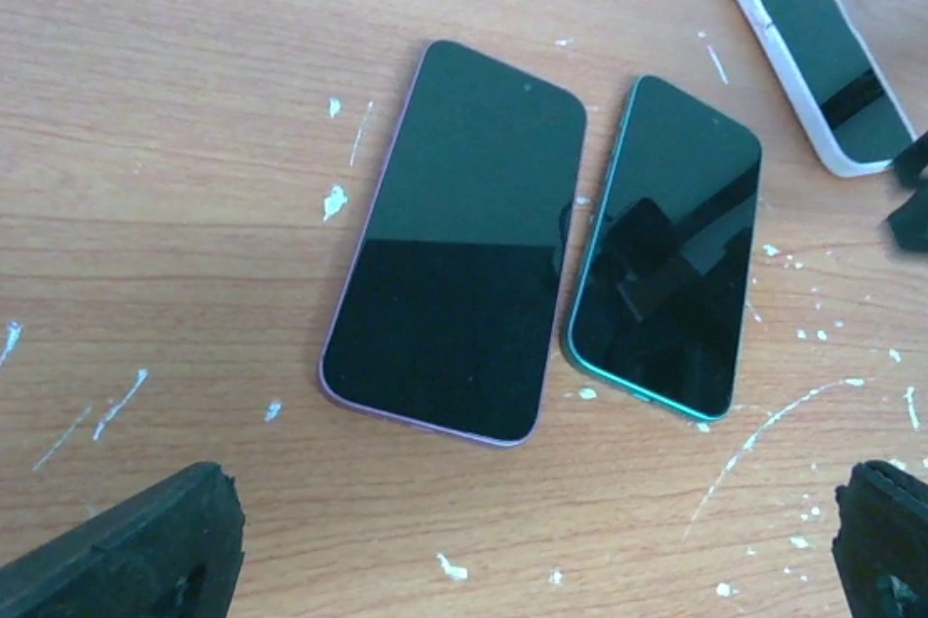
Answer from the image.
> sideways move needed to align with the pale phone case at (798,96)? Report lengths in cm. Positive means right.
+13.8
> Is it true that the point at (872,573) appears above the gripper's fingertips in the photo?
no
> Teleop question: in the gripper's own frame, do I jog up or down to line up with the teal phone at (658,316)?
down
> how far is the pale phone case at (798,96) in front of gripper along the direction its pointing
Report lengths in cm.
27.9
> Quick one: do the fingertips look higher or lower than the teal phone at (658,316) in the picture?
lower
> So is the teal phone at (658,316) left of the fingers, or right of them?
right
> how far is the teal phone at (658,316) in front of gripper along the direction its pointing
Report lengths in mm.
146
